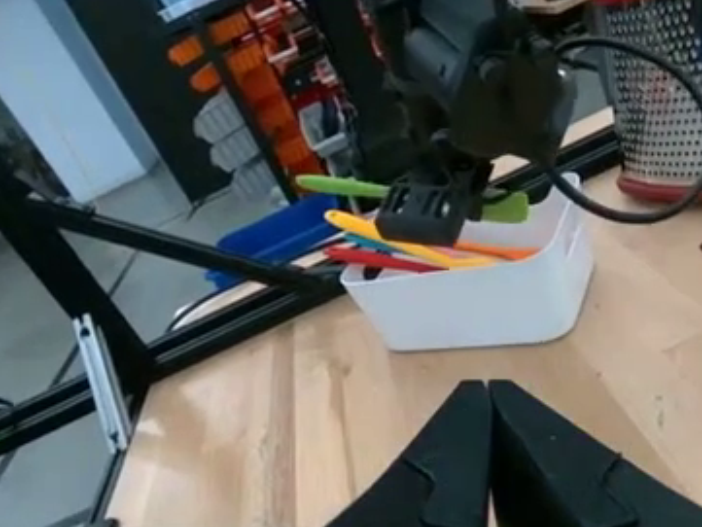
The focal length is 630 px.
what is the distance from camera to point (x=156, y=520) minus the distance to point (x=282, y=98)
-1.922 m
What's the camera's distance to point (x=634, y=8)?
0.505 m
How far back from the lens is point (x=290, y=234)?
2.481 m
